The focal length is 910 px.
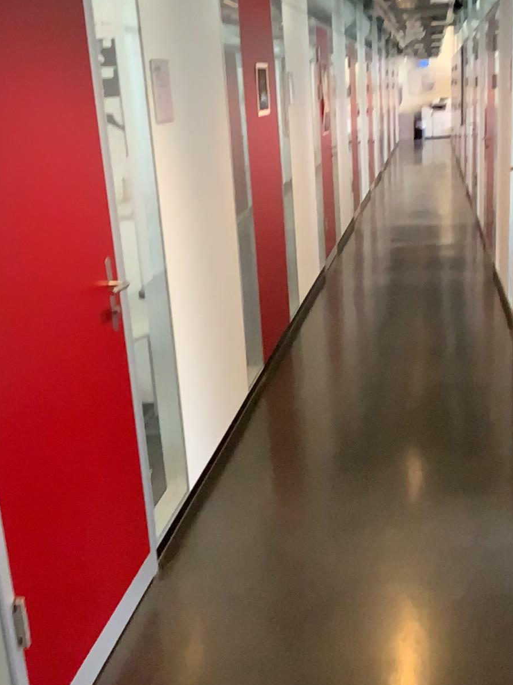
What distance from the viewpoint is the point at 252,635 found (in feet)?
9.07

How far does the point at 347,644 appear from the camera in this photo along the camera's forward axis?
268cm

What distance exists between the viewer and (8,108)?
86.3 inches

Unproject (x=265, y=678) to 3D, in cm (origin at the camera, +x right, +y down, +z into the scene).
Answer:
(3, 95, 255)

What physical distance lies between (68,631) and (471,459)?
2.12 metres

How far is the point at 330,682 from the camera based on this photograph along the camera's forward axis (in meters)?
2.51

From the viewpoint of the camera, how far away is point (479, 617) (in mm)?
2745

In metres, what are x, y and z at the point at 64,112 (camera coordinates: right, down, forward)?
(-0.52, -0.62, 2.52)

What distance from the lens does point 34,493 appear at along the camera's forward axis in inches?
90.0

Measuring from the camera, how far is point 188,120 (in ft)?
12.8

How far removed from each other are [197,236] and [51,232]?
1535 millimetres

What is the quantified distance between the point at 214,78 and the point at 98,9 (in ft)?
4.28

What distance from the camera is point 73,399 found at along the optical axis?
2.55m

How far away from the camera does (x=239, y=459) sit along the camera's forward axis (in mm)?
4144

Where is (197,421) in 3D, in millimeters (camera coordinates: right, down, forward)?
(-249, 331, 3841)

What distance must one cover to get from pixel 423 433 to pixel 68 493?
88.2 inches
